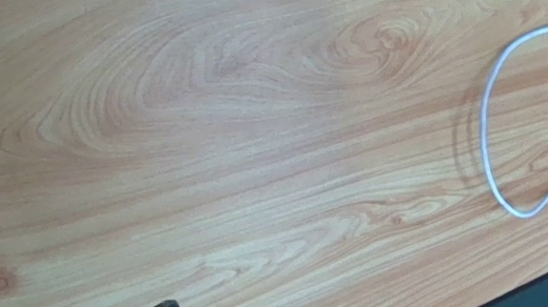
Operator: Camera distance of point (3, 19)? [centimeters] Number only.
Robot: 26.9
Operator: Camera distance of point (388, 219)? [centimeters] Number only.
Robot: 35.0
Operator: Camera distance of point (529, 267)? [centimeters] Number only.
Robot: 39.7
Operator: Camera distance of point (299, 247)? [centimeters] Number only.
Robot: 33.4
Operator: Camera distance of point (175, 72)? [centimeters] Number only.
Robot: 29.5
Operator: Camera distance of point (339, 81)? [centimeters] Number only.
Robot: 32.4
